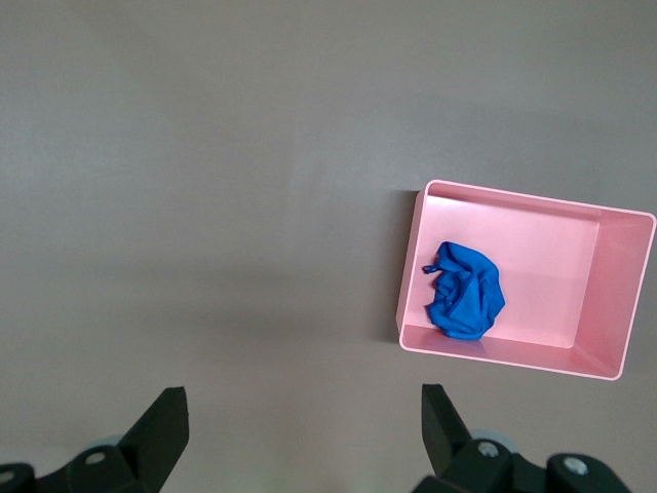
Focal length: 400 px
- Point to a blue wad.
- x=466, y=291
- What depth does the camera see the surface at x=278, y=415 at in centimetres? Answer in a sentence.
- The distance between the lens and the surface at x=278, y=415 is 68.2 cm.
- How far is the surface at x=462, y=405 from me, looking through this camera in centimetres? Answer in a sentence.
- The z-distance from the camera to the surface at x=462, y=405 is 67.6 cm.
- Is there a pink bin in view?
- Yes
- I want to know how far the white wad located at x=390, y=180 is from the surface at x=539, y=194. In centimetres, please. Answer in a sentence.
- I'd need a view that shows the white wad, and this one doesn't.
